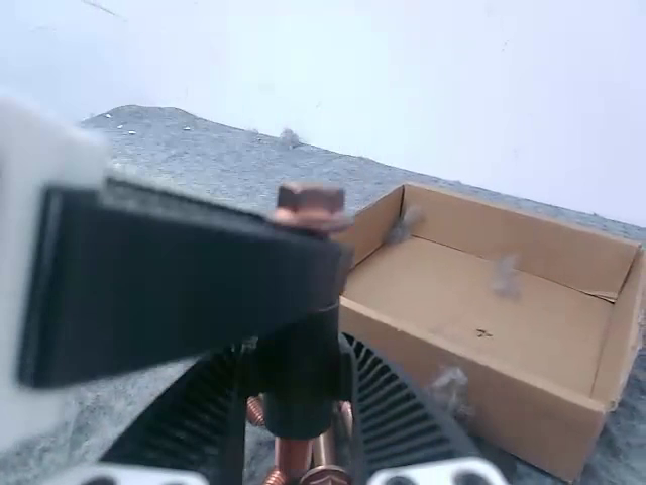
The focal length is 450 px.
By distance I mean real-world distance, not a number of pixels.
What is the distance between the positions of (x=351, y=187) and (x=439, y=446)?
13.83 inches

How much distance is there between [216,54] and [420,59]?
0.898 ft

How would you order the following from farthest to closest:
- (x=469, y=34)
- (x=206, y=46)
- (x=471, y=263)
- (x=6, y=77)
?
(x=6, y=77) > (x=206, y=46) > (x=469, y=34) > (x=471, y=263)

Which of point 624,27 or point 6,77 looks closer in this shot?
point 624,27

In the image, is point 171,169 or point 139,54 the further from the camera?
point 139,54

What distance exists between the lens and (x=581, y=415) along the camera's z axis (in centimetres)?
16.4

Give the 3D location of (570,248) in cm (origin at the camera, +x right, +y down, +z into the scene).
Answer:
(14.9, 0.3, 28.8)

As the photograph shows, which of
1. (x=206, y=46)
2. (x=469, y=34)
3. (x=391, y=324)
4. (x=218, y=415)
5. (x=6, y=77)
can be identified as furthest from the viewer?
(x=6, y=77)

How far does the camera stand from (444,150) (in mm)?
437

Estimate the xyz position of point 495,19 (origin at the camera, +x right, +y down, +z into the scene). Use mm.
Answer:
(131, -181, 371)

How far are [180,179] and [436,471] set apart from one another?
41.3 cm

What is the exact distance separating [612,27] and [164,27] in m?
0.518

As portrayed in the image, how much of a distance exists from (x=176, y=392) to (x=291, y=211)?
4.4 cm

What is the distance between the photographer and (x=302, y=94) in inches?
20.09

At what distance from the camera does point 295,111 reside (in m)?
0.525

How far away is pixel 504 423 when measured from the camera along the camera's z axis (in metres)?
0.184

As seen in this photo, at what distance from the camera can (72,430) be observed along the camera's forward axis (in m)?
0.195

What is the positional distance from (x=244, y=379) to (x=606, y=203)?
36.7 centimetres

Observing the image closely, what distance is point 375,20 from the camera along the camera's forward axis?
429 millimetres

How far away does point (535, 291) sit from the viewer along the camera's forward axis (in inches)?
11.35

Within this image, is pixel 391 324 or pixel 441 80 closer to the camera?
pixel 391 324

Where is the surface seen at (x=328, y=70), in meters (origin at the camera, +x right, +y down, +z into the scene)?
(-0.005, -0.182, 0.479)

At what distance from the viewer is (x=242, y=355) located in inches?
4.41
